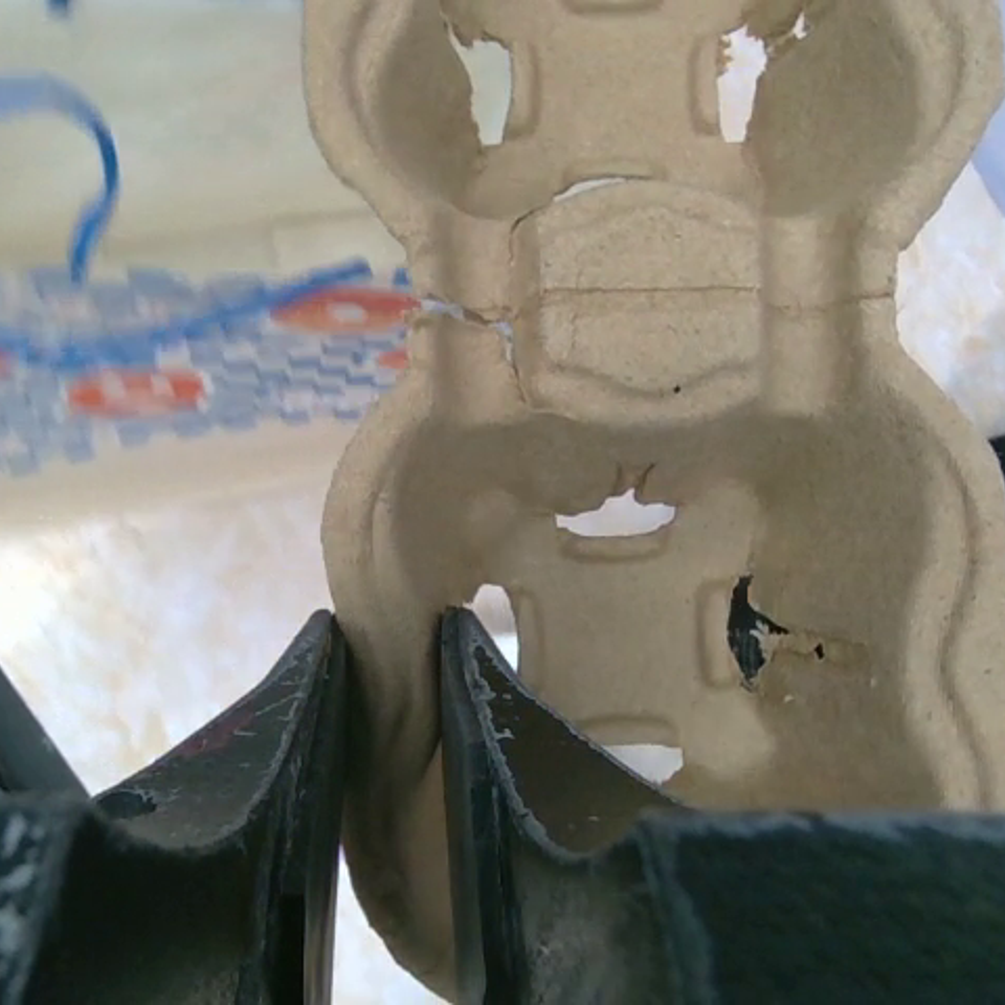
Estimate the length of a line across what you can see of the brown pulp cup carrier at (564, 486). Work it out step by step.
Physical size ≈ 9.5 cm
Edge pixels: (330, 498), (995, 466)
Size in pixels = √((995 - 330)² + (498 - 466)²) = 666 px
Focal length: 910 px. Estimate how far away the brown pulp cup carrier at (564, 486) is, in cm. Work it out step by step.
Depth = focal length · physical size / size in pixels = 910 · 9.5 / 666 = 13.0 cm
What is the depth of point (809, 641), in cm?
15.5
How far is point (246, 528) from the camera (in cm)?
50.3
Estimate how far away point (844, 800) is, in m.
0.145
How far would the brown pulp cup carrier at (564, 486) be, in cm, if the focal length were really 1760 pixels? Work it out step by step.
Depth = focal length · physical size / size in pixels = 1760 · 9.5 / 666 = 25.1 cm
